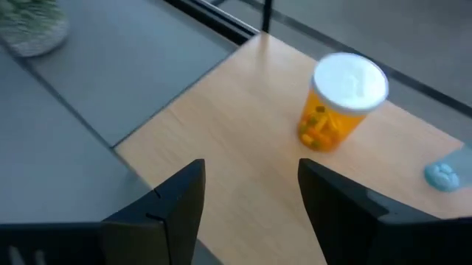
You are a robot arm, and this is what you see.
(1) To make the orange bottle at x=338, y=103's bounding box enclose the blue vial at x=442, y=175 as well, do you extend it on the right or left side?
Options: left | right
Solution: right
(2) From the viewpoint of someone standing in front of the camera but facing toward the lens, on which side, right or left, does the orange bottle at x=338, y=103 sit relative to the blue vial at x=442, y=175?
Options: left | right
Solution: right
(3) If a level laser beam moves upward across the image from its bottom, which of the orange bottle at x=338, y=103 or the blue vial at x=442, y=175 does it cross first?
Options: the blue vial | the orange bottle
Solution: the blue vial
